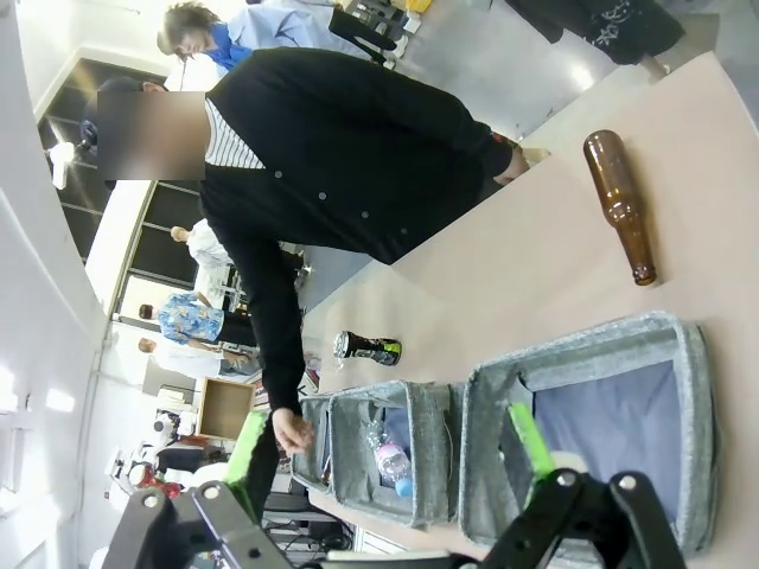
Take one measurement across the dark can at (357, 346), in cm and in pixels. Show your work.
Real span ≈ 13.3 cm
Edges: (334, 343), (400, 353)
Span in the image = √((400 − 334)² + (353 − 343)²) = 67 px
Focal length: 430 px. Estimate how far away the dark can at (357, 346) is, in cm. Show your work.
Distance = focal length × real span ÷ span in the image = 430 × 13.3 ÷ 67 = 85.4 cm
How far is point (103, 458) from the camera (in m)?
4.395
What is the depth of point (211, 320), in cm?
397.0
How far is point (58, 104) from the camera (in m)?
3.455
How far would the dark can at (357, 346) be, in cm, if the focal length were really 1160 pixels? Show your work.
Distance = focal length × real span ÷ span in the image = 1160 × 13.3 ÷ 67 = 230.3 cm
